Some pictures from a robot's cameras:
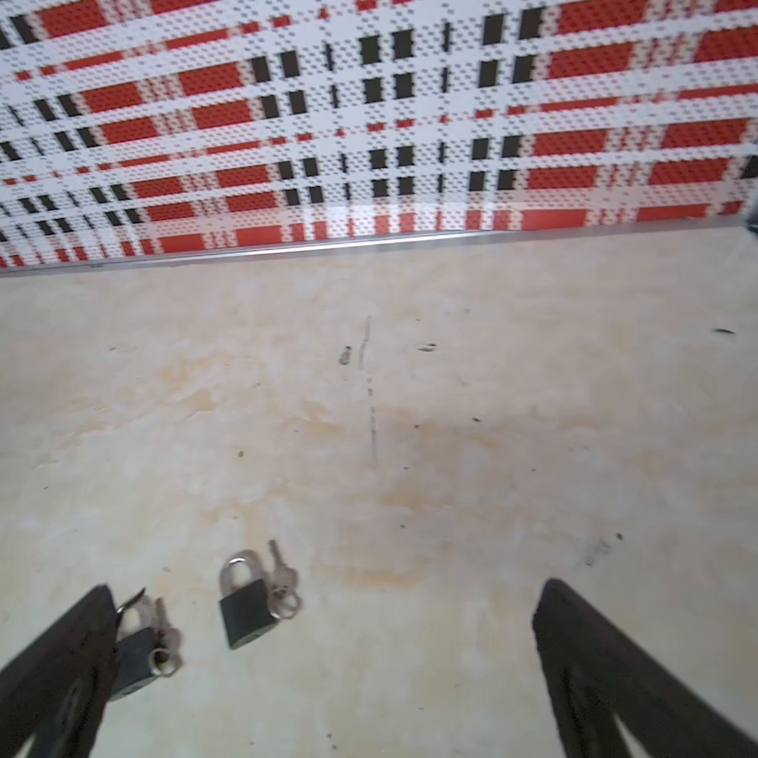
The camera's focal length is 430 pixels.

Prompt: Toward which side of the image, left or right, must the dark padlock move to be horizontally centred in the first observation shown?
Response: right

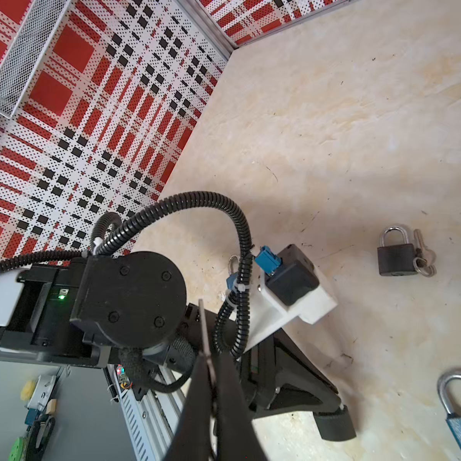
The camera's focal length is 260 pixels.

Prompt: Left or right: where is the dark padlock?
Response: right

